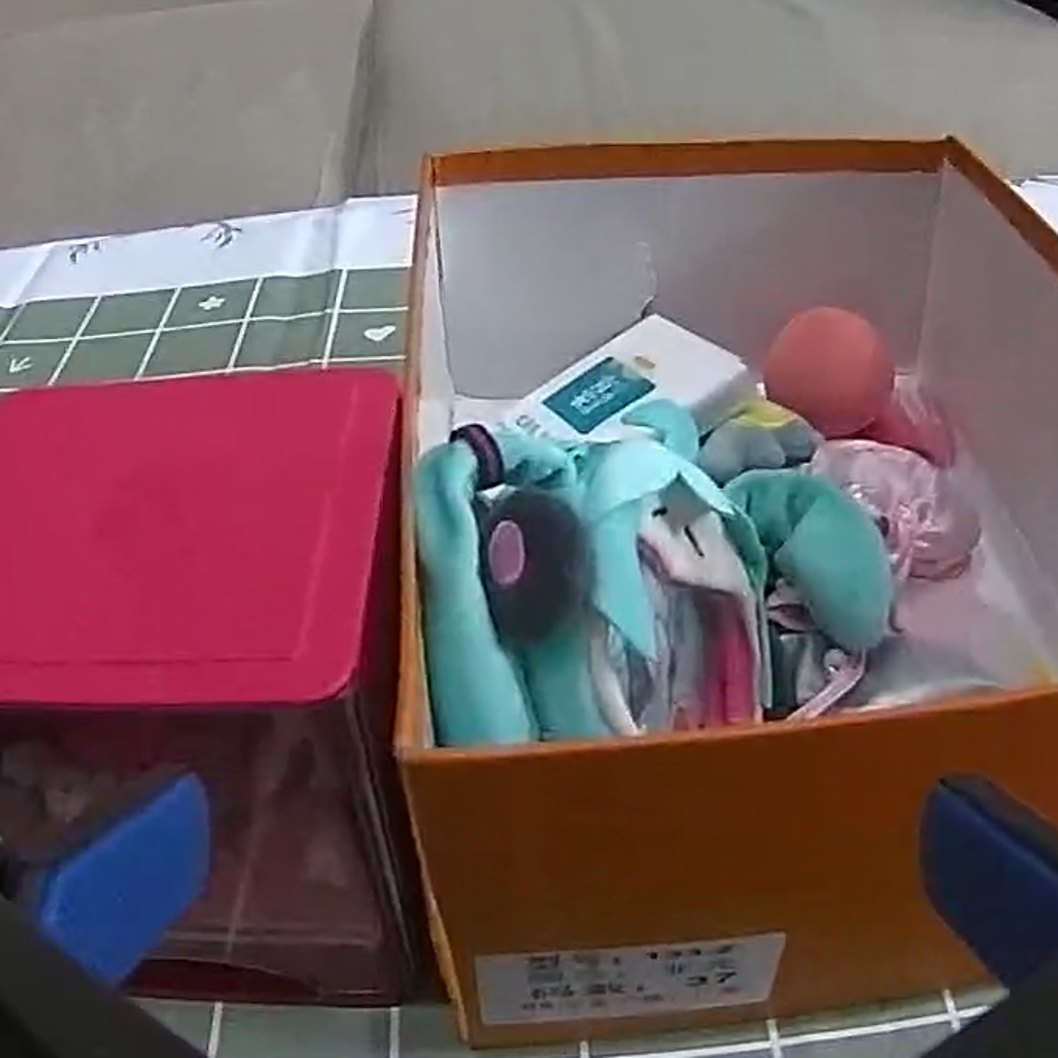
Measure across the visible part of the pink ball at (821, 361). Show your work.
Real size ≈ 5.0 cm
Opposite edges: (778, 332), (885, 406)
Size in the image = sqrt((885 - 778)^2 + (406 - 332)^2) = 130 px
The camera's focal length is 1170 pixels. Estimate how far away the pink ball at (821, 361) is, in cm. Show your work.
Distance from the camera = focal length * real size / size in the image = 1170 * 5.0 / 130 = 45.0 cm
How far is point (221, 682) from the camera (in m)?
0.205
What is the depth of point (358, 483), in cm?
25.2
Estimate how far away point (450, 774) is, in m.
0.193
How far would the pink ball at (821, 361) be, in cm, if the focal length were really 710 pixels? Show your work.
Distance from the camera = focal length * real size / size in the image = 710 * 5.0 / 130 = 27.3 cm
